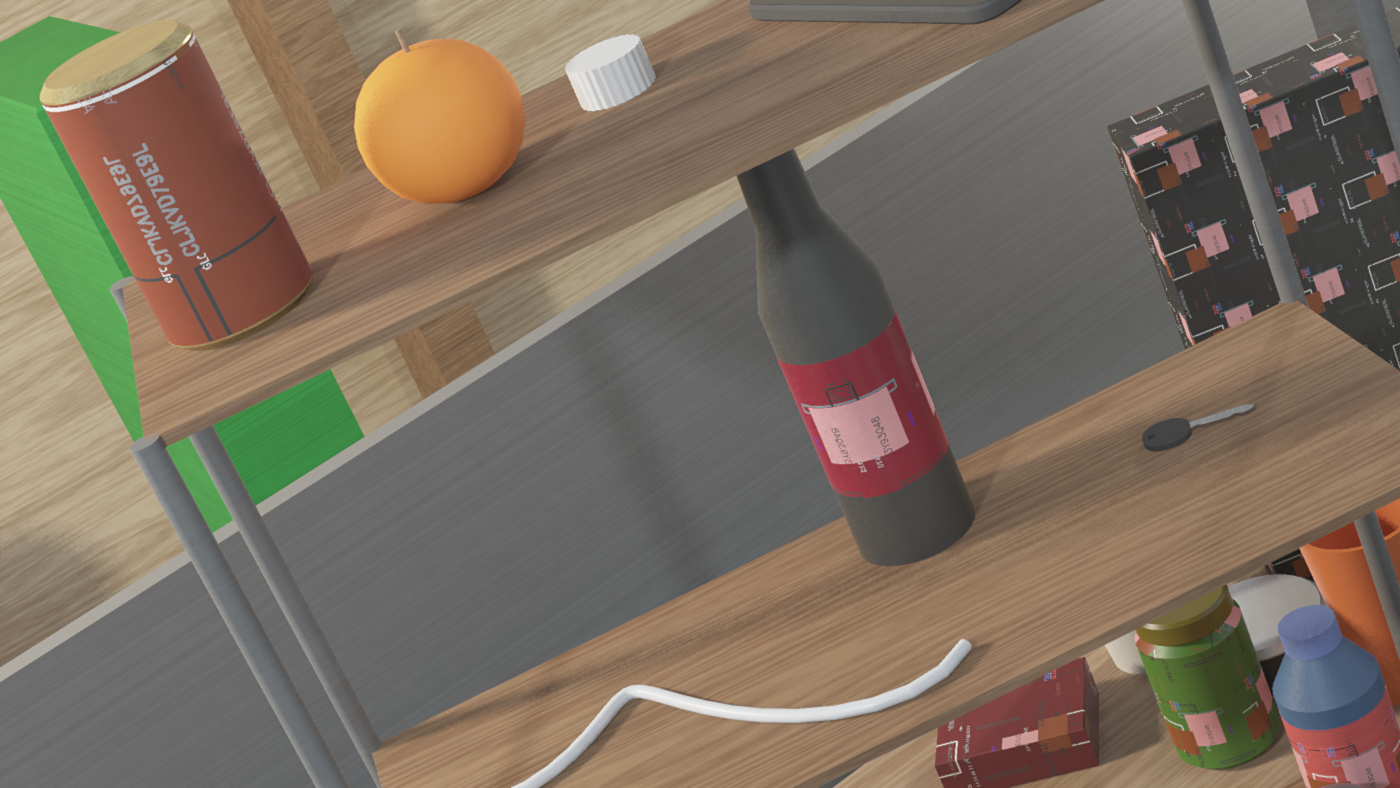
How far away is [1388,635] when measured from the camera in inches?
58.10

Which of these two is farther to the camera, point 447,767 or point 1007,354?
point 1007,354

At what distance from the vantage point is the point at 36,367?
3.783m

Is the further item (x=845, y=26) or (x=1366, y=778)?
(x=1366, y=778)

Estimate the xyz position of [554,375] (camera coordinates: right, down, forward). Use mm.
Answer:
(-99, -13, 1824)

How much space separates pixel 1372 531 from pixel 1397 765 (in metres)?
0.123

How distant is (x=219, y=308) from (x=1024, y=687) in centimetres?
68.9

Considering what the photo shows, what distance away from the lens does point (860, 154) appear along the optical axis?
6.288ft

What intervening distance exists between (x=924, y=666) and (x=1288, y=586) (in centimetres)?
45.7

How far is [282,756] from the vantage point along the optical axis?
1.774 m

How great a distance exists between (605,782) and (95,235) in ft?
4.525

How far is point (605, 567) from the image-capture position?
6.146 feet

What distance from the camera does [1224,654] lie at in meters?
1.476

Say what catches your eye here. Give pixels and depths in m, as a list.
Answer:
- cap [610,72]: 1.162 m

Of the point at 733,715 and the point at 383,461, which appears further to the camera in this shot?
the point at 383,461

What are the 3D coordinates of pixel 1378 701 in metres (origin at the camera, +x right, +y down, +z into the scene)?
(0.350, 0.159, 1.383)

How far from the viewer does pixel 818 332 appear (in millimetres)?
1229

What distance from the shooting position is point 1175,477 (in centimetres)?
125.8
